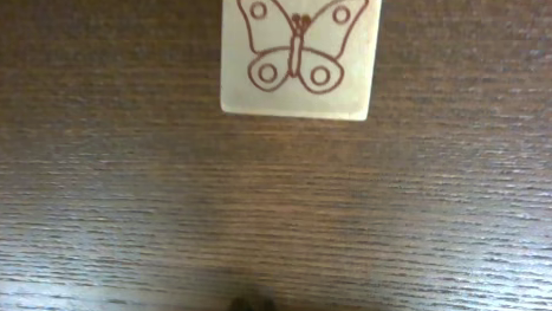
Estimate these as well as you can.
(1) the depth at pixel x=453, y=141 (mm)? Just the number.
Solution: 108
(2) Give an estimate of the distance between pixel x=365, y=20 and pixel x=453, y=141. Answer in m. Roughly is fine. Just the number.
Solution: 0.05
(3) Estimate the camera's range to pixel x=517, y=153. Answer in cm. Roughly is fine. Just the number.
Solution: 11
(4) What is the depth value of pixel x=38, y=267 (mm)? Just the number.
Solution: 129
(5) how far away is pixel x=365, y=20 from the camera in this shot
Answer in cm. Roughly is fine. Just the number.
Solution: 8
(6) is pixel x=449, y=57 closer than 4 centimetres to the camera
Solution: No
